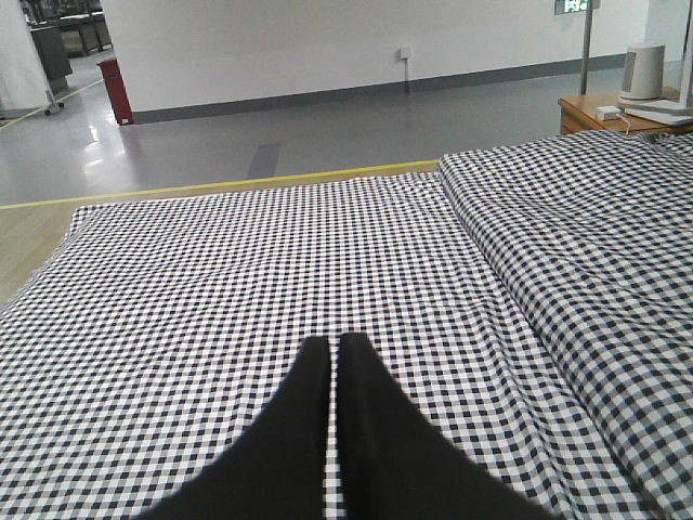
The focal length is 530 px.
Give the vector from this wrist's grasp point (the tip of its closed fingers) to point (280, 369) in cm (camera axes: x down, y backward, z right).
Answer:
(17.0, -69.2, -7.7)

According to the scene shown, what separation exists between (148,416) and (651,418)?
625mm

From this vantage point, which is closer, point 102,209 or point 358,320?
point 358,320

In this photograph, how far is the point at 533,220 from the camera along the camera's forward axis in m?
1.002

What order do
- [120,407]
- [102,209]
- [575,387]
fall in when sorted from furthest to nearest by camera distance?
[102,209]
[120,407]
[575,387]

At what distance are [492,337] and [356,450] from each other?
30.41 inches

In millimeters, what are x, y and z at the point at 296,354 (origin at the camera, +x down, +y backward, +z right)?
(183, -840, -56)

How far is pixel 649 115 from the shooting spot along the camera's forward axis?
1650 millimetres

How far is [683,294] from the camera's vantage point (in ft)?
2.398

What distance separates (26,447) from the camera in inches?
28.95

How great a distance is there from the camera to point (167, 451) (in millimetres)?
699

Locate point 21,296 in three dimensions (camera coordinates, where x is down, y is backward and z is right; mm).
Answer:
(123, -1141, -653)

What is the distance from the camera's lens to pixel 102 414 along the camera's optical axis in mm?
774

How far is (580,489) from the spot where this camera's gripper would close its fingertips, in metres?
0.585

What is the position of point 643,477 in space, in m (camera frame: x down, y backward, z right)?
(0.241, -0.544, 0.313)

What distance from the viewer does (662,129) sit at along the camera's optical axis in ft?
5.107

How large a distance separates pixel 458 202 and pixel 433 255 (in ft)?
0.659

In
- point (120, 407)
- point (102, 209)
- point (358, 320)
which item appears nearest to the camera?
point (120, 407)

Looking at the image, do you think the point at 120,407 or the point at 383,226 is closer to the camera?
the point at 120,407

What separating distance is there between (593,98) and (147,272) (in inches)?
64.08

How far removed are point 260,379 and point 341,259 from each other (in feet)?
1.188

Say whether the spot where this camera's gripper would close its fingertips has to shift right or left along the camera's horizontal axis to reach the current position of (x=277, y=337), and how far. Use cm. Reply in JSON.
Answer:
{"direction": "left", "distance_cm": 9.0}

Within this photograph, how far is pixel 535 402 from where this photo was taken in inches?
27.40

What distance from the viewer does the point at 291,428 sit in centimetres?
8.0

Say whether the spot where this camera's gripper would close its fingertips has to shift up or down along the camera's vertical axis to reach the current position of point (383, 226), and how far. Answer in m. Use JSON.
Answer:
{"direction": "up", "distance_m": 0.054}

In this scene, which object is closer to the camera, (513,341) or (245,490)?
(245,490)

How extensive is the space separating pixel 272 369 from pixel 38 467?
32.5 cm
